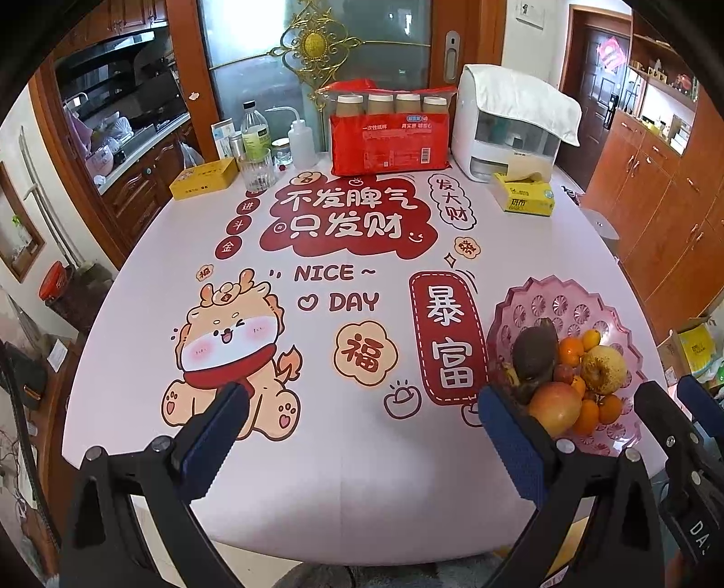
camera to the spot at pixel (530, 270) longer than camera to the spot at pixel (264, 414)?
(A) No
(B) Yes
(B)
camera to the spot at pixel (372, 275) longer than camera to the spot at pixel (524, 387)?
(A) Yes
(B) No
(A)
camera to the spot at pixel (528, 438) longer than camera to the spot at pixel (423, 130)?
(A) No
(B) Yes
(A)
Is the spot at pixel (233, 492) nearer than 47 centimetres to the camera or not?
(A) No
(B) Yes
(B)
